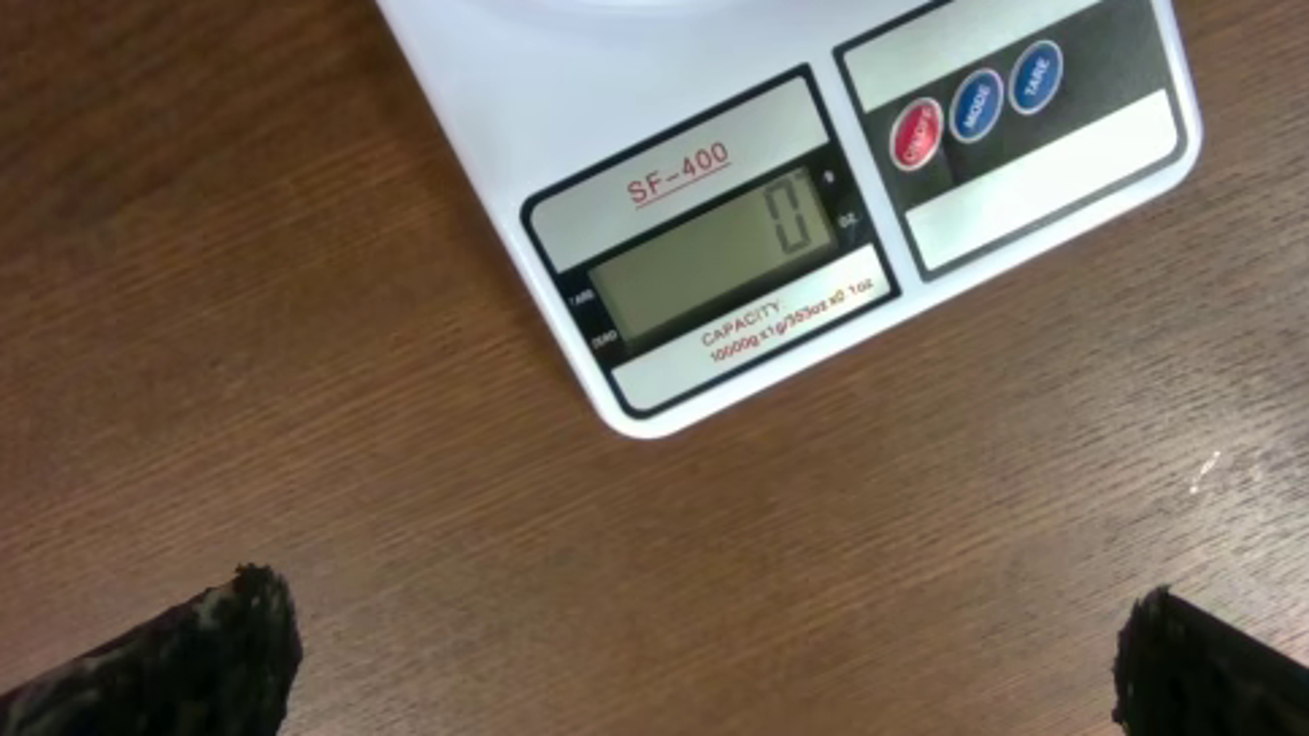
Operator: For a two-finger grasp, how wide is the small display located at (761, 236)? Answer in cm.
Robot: About 1.7 cm.
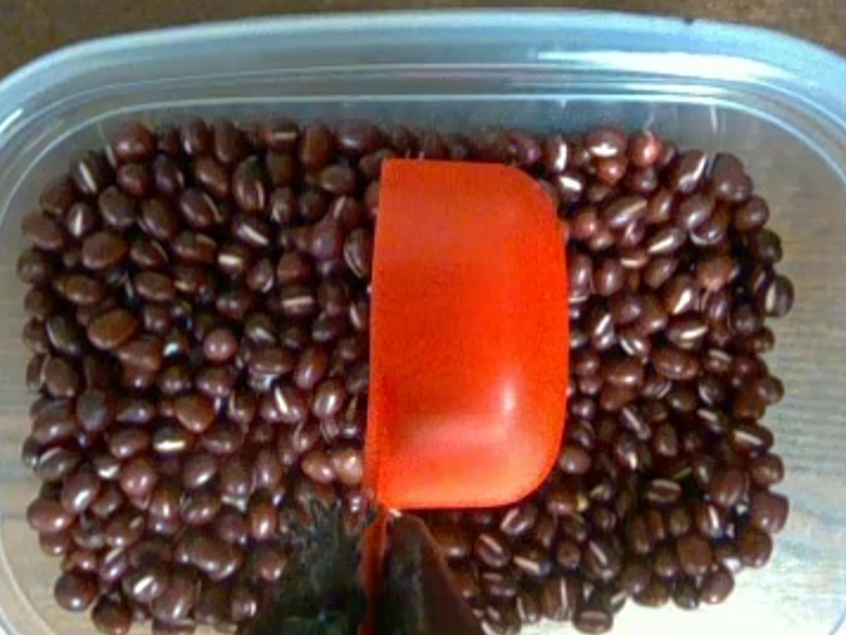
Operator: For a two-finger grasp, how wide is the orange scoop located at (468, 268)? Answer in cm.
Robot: About 2.9 cm.
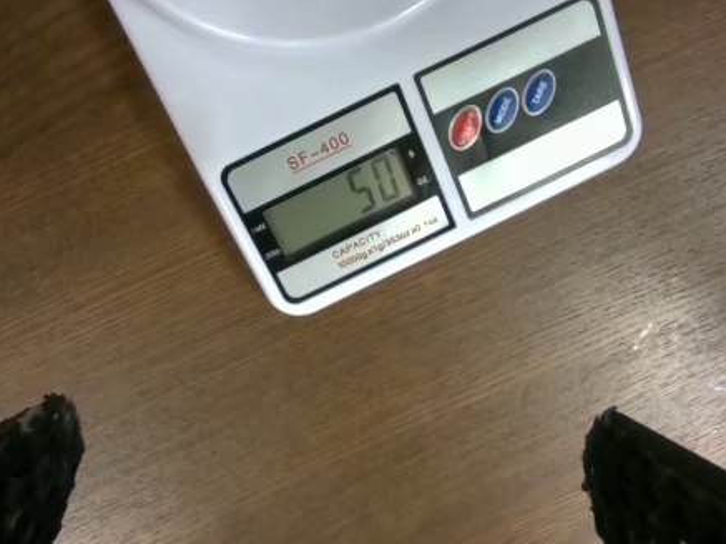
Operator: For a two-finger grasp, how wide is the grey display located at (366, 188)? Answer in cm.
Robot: About 1.7 cm.
